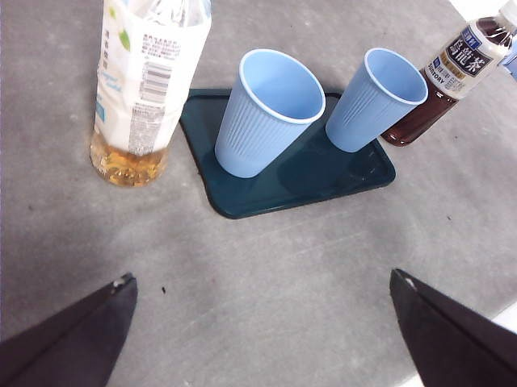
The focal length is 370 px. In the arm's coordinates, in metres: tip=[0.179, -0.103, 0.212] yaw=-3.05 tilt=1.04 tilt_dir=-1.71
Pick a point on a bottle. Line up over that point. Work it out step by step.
Bottle: at (474, 52)
Going straight down, the gripper lands at: (170, 383)
Gap right in the image ≈ 0.252 m
Gap up in the image ≈ 0.311 m
Image right, in the arm's axes = (cos(yaw), sin(yaw)) = (cos(-3.05), sin(-3.05)) = (-0.996, -0.091)
Image up, in the arm's axes = (-sin(yaw), cos(yaw)) = (0.091, -0.996)
Move = gap right · image right + gap up · image up = 0.252 · (-0.996, -0.091) + 0.311 · (0.091, -0.996) = (-0.223, -0.333) m
Target = tip + move = (0.179, -0.103) + (-0.223, -0.333) = (-0.044, -0.436) m
Length of the move = √((-0.223)² + (-0.333)²) = 0.401 m
Already lined up (within 0.02 m)? 0.401 ≥ 0.02, so no
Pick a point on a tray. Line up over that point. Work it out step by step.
Tray: at (313, 171)
Going straight down, the gripper lands at: (170, 383)
Gap right in the image ≈ 0.131 m
Gap up in the image ≈ 0.234 m
Image right, in the arm's axes = (cos(yaw), sin(yaw)) = (cos(-3.05), sin(-3.05)) = (-0.996, -0.091)
Image up, in the arm's axes = (-sin(yaw), cos(yaw)) = (0.091, -0.996)
Move = gap right · image right + gap up · image up = 0.131 · (-0.996, -0.091) + 0.234 · (0.091, -0.996) = (-0.109, -0.245) m
Target = tip + move = (0.179, -0.103) + (-0.109, -0.245) = (0.070, -0.348) m
Length of the move = √((-0.109)² + (-0.245)²) = 0.268 m
Already lined up (within 0.02 m)? 0.268 ≥ 0.02, so no
